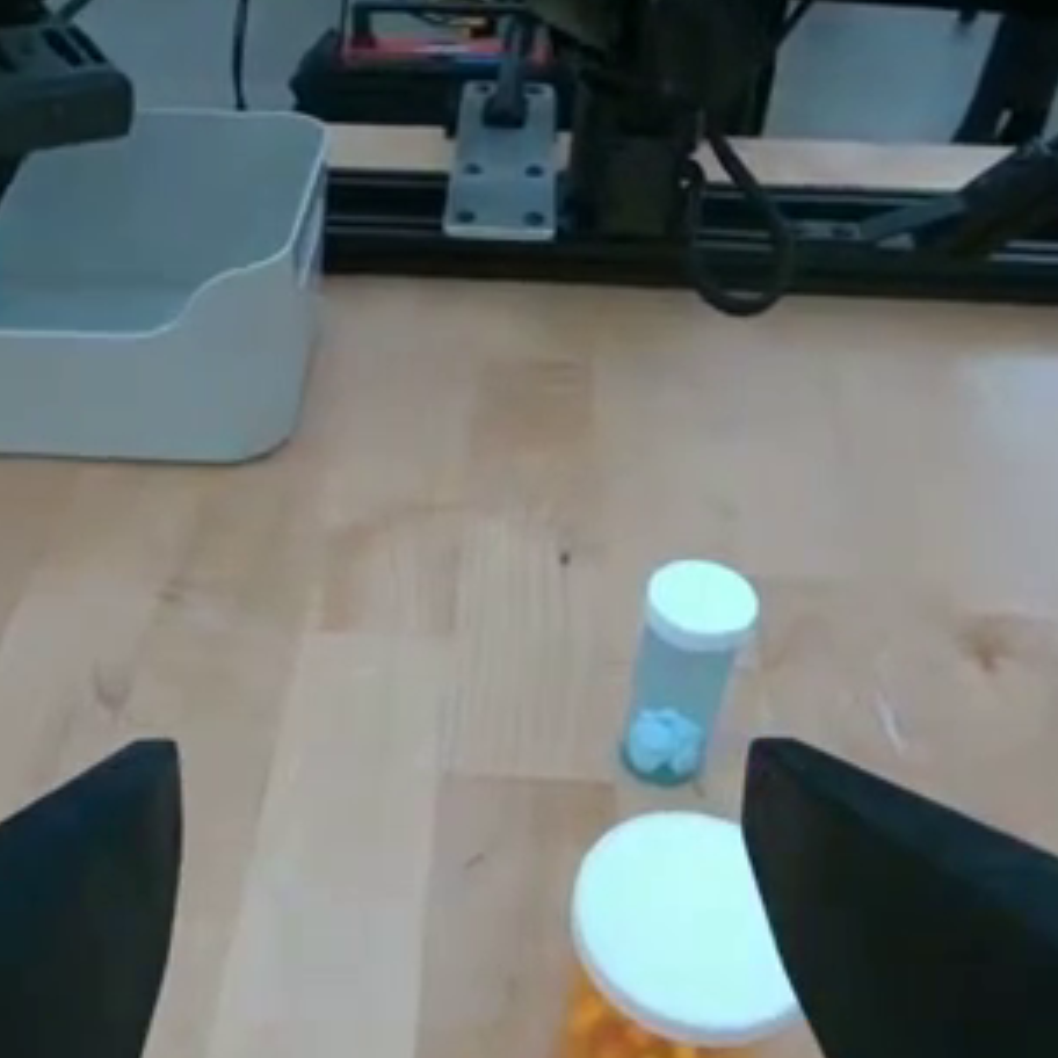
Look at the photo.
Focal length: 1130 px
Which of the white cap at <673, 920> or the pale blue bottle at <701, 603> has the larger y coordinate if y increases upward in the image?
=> the pale blue bottle
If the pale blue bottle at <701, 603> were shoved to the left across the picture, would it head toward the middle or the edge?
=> the middle
